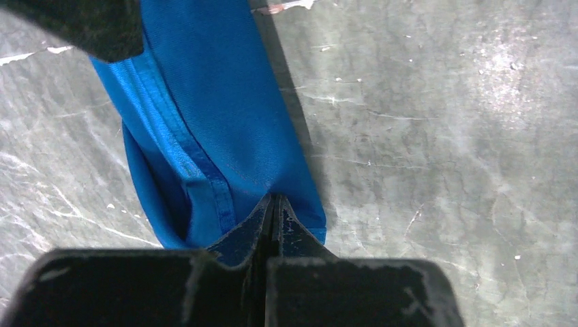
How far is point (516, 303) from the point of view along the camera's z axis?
0.151m

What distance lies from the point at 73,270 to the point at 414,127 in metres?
0.126

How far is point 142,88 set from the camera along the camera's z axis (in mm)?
137

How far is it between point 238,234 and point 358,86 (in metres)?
0.079

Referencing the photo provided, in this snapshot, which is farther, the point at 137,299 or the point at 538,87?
the point at 538,87

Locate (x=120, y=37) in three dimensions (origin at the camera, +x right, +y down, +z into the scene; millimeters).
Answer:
(-46, -35, 80)

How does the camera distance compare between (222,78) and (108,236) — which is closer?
(222,78)

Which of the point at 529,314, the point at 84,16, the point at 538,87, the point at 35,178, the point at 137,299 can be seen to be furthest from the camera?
the point at 35,178

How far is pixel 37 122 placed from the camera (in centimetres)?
18.7

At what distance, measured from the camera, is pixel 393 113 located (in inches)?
5.00

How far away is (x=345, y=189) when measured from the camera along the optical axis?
5.86 inches

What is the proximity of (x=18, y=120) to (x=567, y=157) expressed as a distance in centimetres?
30.0

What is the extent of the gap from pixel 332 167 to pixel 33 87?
0.604ft

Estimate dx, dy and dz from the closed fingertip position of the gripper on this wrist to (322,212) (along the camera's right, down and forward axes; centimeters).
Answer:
(2.4, 0.7, 0.5)

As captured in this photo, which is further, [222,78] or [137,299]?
[222,78]

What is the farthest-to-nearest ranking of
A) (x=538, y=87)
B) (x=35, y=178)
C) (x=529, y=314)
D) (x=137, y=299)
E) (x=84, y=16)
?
(x=35, y=178) > (x=529, y=314) > (x=538, y=87) > (x=84, y=16) > (x=137, y=299)

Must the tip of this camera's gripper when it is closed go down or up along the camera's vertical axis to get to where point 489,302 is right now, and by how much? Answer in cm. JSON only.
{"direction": "down", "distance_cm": 5.6}

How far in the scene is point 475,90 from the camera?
0.115 metres

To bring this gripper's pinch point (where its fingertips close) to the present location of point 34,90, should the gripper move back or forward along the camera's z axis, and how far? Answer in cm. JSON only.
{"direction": "forward", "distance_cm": 2.7}

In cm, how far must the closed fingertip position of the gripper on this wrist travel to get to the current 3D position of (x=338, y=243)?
4.6

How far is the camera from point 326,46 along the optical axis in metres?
0.123

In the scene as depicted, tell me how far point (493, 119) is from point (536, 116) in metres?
0.015

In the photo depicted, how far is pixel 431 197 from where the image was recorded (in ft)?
0.456

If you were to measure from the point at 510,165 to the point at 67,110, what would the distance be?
0.775ft

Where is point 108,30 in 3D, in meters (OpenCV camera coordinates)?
(-0.047, -0.035, 0.076)

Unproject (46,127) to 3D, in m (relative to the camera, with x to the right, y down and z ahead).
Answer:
(-0.155, -0.024, 0.187)

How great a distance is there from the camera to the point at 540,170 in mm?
121
